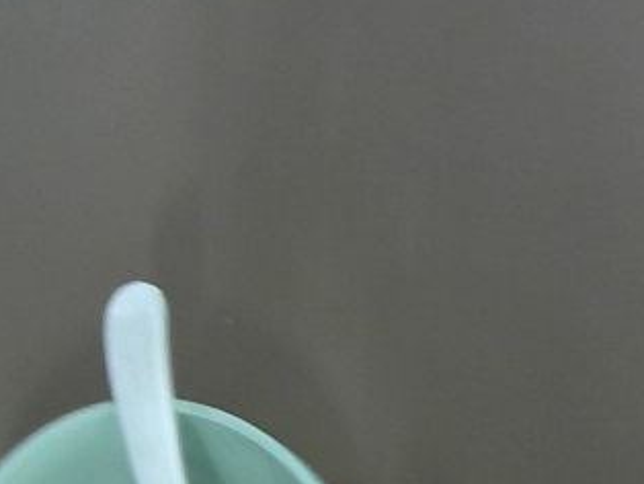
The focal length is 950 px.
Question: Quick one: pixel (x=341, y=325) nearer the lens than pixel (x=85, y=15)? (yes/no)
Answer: Yes.

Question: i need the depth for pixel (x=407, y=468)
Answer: 30.6 cm.

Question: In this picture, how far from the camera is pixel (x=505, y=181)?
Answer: 31.2 cm.

